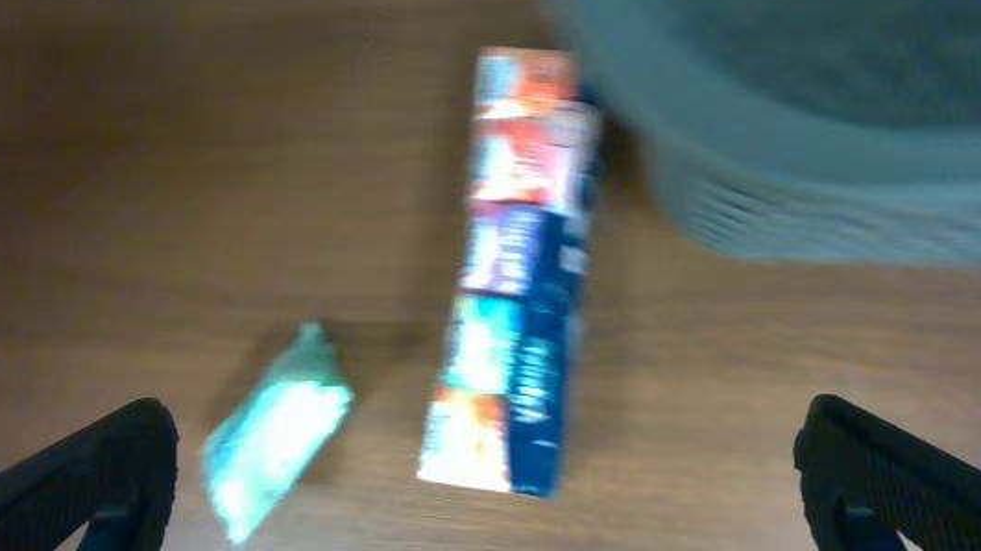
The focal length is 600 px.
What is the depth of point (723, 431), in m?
0.358
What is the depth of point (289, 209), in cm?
44.6
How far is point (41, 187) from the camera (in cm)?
49.0
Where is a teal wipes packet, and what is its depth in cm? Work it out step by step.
Pixel: (261, 448)
Edges: (213, 506), (333, 363)
Span in pixels = sqrt((333 - 213)**2 + (506 - 363)**2) = 187 px
True span ~ 11.0 cm
Depth = focal length * true span / span in pixels = 600 * 11.0 / 187 = 35.3 cm
